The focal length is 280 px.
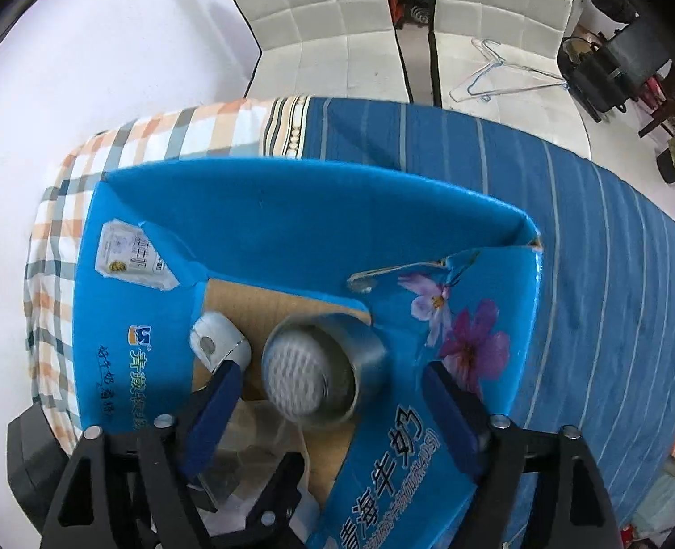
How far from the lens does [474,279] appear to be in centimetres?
10.5

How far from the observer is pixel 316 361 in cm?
13.5

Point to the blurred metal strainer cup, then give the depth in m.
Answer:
(324, 367), 0.134 m

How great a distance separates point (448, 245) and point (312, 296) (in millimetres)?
115

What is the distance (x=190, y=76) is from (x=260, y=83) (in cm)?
22.3

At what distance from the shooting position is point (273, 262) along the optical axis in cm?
17.4

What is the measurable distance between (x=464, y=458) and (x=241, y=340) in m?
0.174

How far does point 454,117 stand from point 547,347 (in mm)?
201

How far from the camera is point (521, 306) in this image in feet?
0.260

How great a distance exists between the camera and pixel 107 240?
5.60 inches

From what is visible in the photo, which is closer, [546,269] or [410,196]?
[410,196]

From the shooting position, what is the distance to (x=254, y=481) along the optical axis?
0.199m

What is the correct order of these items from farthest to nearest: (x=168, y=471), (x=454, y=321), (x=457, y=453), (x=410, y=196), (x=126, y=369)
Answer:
(x=126, y=369) > (x=454, y=321) > (x=410, y=196) > (x=457, y=453) > (x=168, y=471)

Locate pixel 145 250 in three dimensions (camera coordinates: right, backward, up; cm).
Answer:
(-14.3, -17.0, 2.0)

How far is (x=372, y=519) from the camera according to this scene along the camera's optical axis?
0.127 metres

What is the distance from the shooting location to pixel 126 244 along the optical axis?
0.511 ft

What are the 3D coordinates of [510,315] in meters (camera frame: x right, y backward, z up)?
(0.061, -0.083, -0.014)

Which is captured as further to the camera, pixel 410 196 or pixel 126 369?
pixel 126 369
